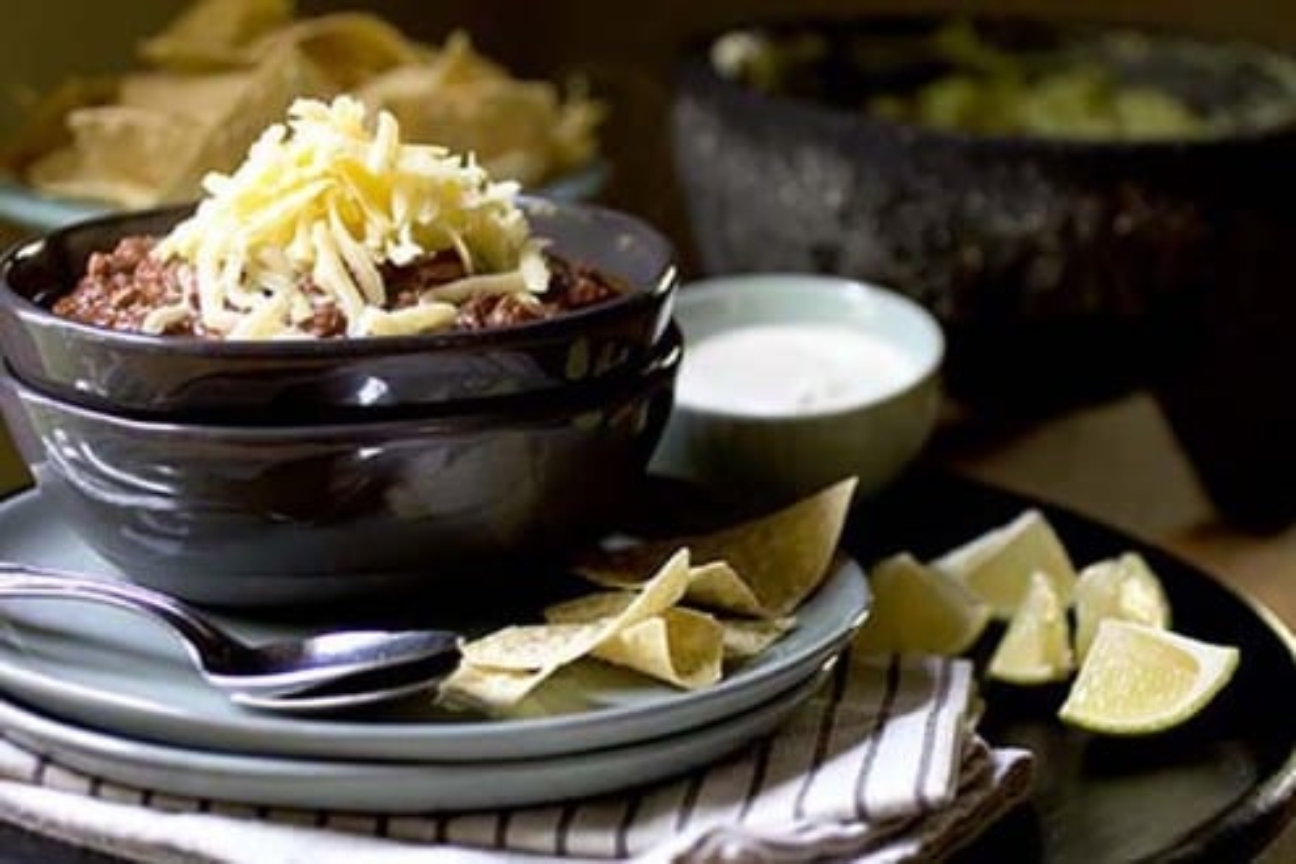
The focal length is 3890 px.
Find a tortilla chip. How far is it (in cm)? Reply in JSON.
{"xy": [750, 551], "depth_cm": 88.1}
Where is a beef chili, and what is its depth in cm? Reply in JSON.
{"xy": [174, 278], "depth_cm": 84.5}
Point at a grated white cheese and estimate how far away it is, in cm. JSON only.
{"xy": [344, 229], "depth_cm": 83.5}
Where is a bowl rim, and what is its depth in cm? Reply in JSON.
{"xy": [815, 284], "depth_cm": 107.4}
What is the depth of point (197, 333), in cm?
82.6
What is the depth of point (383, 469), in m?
0.821
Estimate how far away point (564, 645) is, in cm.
81.3
